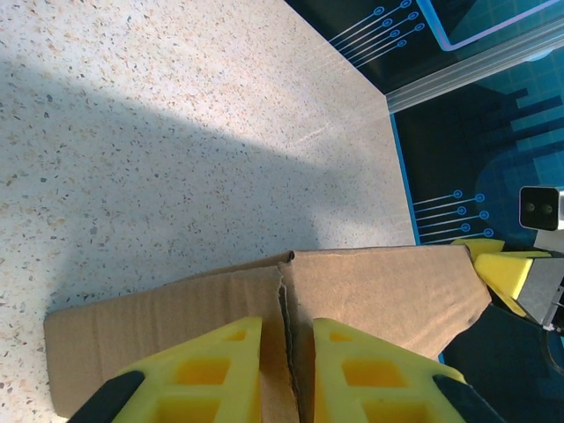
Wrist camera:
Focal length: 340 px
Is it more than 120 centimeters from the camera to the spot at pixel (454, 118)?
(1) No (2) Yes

1

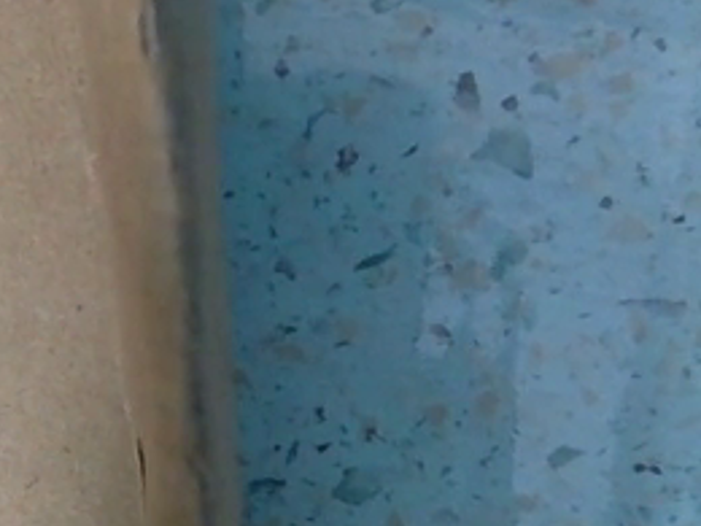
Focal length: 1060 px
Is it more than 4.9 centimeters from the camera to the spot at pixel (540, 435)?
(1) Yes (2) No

1

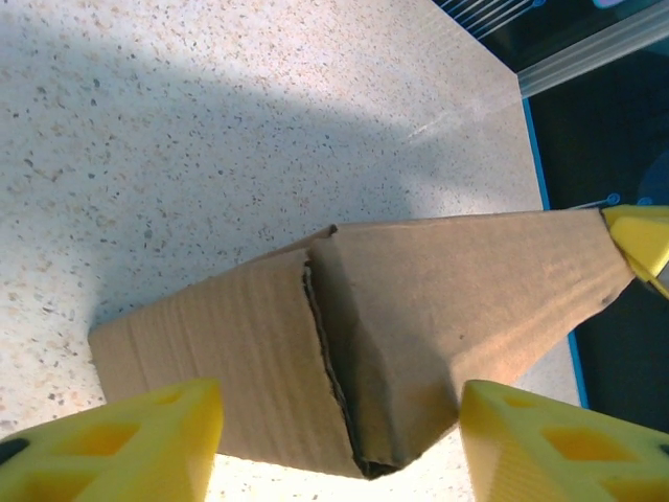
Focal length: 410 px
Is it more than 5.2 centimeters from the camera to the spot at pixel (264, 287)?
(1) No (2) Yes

2

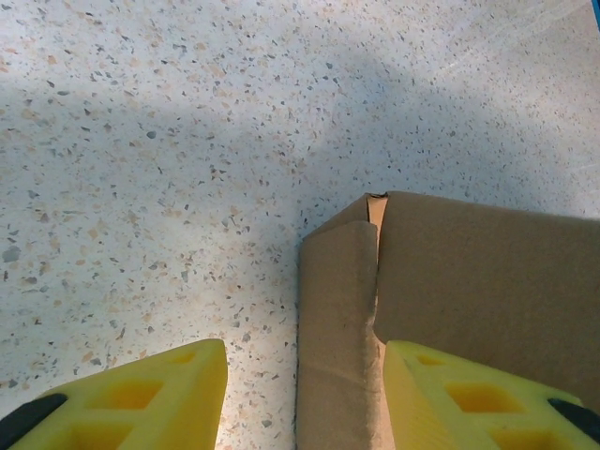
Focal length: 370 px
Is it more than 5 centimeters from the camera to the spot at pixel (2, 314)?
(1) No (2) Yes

2

